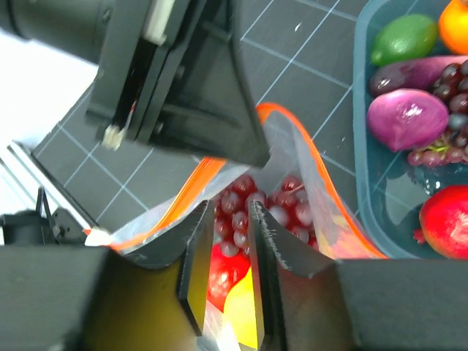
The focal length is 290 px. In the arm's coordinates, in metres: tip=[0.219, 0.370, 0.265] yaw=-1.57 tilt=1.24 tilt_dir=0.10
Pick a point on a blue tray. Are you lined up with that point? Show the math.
Blue tray: pixel (393, 188)
Where the gripper would land, going straight down: (287, 252)
Offset right in the image ~ 0.138 m
Offset up in the image ~ 0.074 m
Image right, in the arm's axes = (cos(yaw), sin(yaw)) = (cos(-1.57), sin(-1.57)) = (0.001, -1.000)
Image up, in the arm's axes = (-sin(yaw), cos(yaw)) = (1.000, 0.001)
Move = offset right * image right + offset up * image up = 0.138 * (0.001, -1.000) + 0.074 * (1.000, 0.001) = (0.074, -0.138) m
New position = tip + move = (0.219, 0.370) + (0.074, -0.138) = (0.293, 0.232) m
Distance to move = sqrt(0.074**2 + (-0.138)**2) = 0.157 m
Lined up (within 0.02 m)? 0.157 >= 0.02, so no
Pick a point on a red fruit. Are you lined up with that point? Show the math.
Red fruit: pixel (444, 212)
Where the gripper would land, going straight down: (287, 252)
Offset right in the image ~ 0.164 m
Offset up in the image ~ 0.028 m
Image right, in the arm's axes = (cos(yaw), sin(yaw)) = (cos(-1.57), sin(-1.57)) = (0.001, -1.000)
Image up, in the arm's axes = (-sin(yaw), cos(yaw)) = (1.000, 0.001)
Move = offset right * image right + offset up * image up = 0.164 * (0.001, -1.000) + 0.028 * (1.000, 0.001) = (0.028, -0.164) m
New position = tip + move = (0.219, 0.370) + (0.028, -0.164) = (0.247, 0.206) m
Distance to move = sqrt(0.028**2 + (-0.164)**2) = 0.166 m
Lined up (within 0.02 m)? 0.166 >= 0.02, so no
